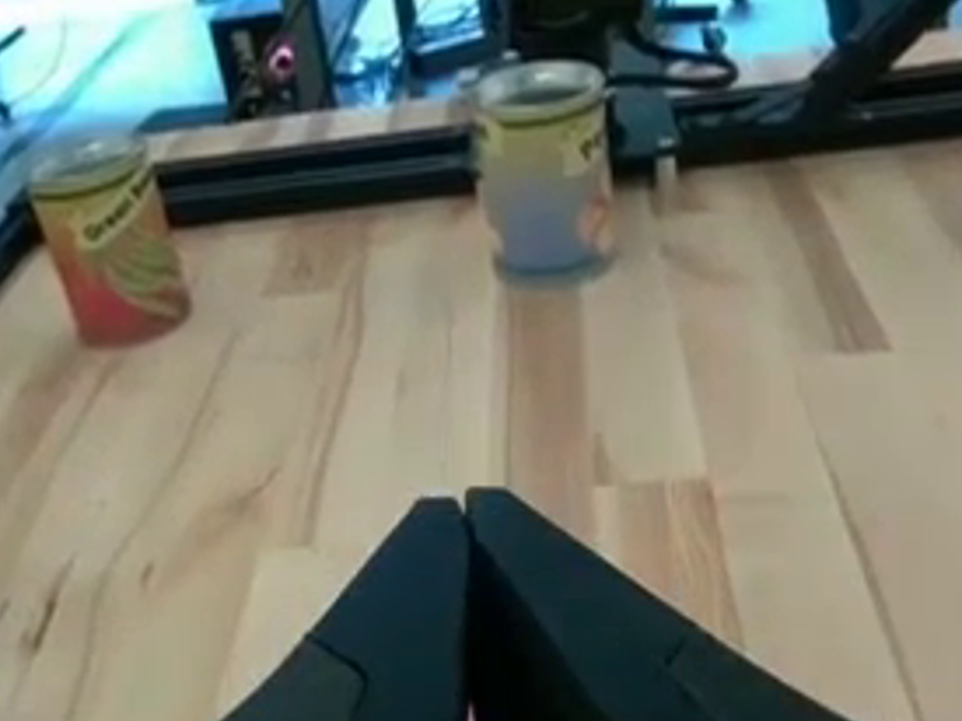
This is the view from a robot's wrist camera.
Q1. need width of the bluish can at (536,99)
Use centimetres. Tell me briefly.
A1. Close to 6.3 cm.

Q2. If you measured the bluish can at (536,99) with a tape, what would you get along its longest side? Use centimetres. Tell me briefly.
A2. Looks like 11.0 cm.

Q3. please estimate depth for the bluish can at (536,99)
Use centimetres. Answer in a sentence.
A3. The camera is 55.6 cm from the bluish can at (536,99).

